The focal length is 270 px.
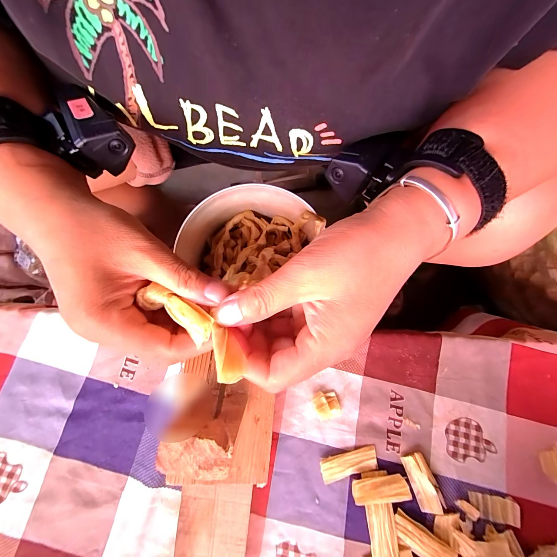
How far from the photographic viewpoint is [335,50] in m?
0.152

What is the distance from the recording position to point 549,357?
28.8 centimetres

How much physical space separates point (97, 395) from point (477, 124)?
1.283 ft

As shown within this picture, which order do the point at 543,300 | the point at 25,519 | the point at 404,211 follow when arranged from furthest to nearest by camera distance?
the point at 543,300 → the point at 25,519 → the point at 404,211

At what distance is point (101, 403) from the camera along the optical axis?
0.271 metres

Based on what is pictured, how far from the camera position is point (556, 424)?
0.279 m

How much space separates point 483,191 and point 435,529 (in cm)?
30.9

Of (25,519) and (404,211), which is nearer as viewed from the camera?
(404,211)

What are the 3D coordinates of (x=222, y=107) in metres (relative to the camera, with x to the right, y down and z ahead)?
(-0.042, -0.130, 0.201)

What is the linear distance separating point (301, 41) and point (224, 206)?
35.9 centimetres

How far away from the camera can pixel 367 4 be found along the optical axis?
0.136m

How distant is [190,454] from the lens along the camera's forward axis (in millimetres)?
148

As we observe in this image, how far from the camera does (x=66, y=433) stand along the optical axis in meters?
0.264

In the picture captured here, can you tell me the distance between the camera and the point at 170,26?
16.0 centimetres

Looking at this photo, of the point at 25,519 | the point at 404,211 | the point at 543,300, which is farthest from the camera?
the point at 543,300

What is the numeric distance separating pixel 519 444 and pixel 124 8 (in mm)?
481

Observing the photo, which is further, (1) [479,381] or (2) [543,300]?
(2) [543,300]

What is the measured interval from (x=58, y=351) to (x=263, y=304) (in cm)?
27.0

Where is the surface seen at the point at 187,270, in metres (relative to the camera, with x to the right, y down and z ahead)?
(-0.055, -0.005, 0.160)

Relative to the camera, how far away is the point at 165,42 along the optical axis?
16.6 centimetres

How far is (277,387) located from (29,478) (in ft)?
0.966

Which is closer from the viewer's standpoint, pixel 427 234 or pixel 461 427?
pixel 427 234

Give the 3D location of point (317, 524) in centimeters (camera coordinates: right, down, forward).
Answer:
(3.7, 23.4, 25.2)
